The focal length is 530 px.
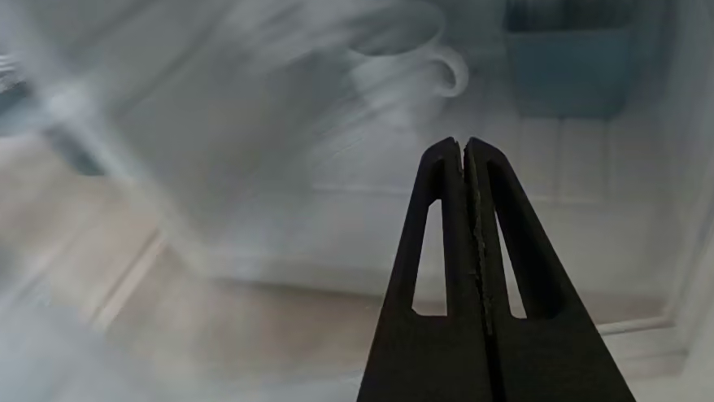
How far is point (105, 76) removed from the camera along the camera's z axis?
0.31 m

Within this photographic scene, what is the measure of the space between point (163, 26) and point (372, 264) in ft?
0.64

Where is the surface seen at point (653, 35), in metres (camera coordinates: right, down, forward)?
(0.189, -0.106, 0.312)

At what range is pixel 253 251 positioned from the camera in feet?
1.23

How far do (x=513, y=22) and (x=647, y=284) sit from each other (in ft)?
0.61

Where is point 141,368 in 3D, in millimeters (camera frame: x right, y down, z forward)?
(-150, 118, 395)

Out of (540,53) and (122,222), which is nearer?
(540,53)

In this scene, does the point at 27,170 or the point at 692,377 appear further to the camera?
the point at 27,170

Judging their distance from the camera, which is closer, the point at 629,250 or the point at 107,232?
the point at 629,250

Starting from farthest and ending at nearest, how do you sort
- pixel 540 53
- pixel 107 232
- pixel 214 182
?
pixel 107 232
pixel 214 182
pixel 540 53

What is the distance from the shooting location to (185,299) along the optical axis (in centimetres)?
41.9

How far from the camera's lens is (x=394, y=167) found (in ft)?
1.24

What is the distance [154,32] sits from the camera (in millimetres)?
332

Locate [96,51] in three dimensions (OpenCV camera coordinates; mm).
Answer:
(-141, -82, 303)

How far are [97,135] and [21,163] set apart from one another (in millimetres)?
362

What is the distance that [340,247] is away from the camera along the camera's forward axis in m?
0.35

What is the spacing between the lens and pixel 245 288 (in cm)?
40.9

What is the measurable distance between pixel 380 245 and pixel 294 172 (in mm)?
100

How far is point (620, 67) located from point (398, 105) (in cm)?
15.5

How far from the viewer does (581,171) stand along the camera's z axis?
0.33m

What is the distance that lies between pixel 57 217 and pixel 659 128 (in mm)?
527

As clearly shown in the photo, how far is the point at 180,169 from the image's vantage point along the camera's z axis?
1.197 feet

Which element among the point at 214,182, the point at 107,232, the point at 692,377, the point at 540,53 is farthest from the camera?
the point at 107,232
